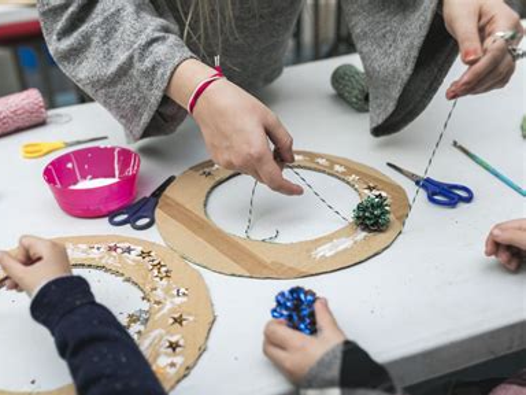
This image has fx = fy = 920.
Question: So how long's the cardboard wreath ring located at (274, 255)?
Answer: About 28.5 cm, I think.

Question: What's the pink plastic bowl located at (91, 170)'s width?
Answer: Around 11.4 cm across.

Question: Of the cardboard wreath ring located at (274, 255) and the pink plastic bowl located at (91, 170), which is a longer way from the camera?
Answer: The farther one is the pink plastic bowl.

